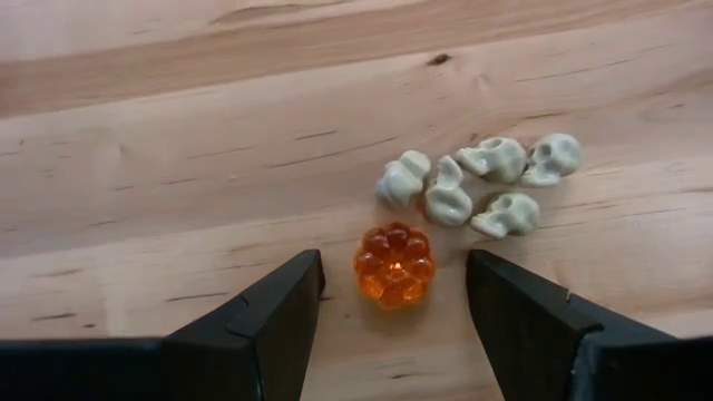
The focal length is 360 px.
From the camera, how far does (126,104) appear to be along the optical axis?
0.363 feet

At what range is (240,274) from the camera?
10.8 centimetres

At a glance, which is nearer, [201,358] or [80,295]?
[201,358]

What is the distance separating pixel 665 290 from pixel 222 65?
5.75 inches

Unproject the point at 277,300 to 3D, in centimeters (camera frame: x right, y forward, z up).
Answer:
(-1.7, 7.1, -2.0)

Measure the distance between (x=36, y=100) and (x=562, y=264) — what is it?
168 millimetres

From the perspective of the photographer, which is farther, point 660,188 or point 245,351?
point 660,188

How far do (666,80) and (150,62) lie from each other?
0.505 feet

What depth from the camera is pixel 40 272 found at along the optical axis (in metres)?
0.111

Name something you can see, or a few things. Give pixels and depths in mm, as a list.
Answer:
- tiny orange pumpkin [392,265]: 99 mm

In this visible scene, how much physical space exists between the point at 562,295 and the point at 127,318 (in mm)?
120

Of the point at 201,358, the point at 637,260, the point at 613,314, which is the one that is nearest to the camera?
the point at 201,358

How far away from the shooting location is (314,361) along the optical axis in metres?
0.106

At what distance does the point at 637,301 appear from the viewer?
10.2cm

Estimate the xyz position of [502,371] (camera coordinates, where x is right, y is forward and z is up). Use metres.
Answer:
(0.032, 0.083, -0.040)

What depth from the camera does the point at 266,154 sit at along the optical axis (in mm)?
108

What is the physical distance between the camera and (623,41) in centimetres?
10.4

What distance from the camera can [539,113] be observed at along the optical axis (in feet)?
0.343
